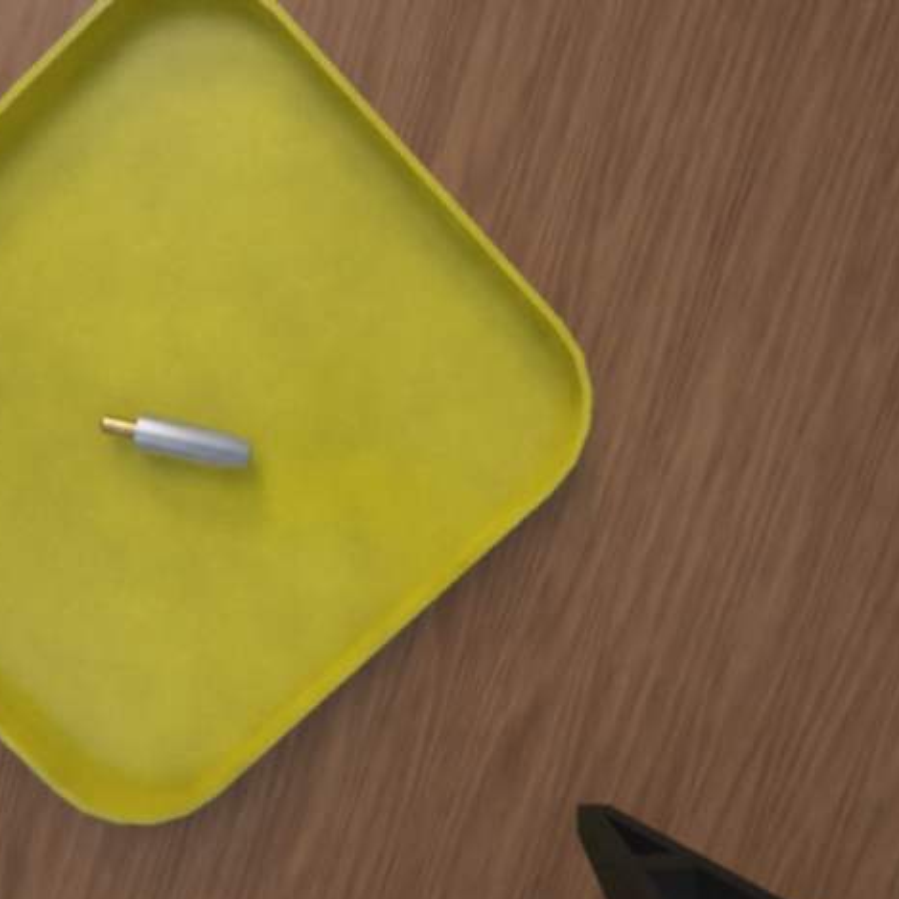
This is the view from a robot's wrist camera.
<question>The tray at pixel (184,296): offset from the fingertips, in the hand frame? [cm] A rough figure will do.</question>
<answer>3 left; 8 up; 13 forward</answer>
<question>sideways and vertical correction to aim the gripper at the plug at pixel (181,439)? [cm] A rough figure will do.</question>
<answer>3 left; 4 up</answer>
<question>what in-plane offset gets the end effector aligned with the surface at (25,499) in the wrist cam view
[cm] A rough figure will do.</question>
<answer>8 left; 2 up</answer>
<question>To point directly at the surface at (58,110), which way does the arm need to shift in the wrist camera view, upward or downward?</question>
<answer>up</answer>
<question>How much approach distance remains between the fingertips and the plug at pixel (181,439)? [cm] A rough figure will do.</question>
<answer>12</answer>
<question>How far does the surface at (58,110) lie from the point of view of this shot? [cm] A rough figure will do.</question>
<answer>23</answer>
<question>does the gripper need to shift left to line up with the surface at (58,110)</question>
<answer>yes</answer>
